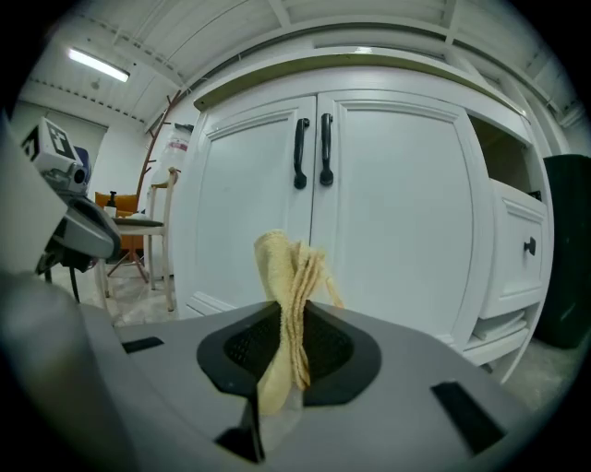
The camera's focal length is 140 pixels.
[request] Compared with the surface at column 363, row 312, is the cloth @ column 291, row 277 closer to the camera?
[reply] yes
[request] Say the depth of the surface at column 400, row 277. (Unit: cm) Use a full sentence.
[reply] The surface at column 400, row 277 sits 15.2 cm from the camera.
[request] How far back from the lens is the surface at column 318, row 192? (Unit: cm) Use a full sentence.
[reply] From the lens, the surface at column 318, row 192 is about 18.6 cm away.
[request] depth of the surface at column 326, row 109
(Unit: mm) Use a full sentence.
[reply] The surface at column 326, row 109 has a depth from the camera of 182 mm.
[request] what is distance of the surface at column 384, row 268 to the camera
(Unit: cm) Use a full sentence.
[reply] The surface at column 384, row 268 lies at roughly 15.9 cm from the camera.
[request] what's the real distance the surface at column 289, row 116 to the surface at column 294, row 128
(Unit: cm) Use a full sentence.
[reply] The surface at column 294, row 128 lies at a distance from the surface at column 289, row 116 of about 3.1 cm.
